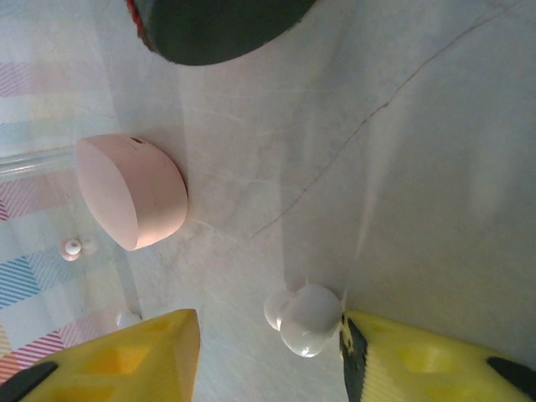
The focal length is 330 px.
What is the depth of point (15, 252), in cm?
70.4
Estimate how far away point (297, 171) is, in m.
0.089
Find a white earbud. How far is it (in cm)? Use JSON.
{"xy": [306, 318], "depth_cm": 8.7}
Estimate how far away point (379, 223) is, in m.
0.076
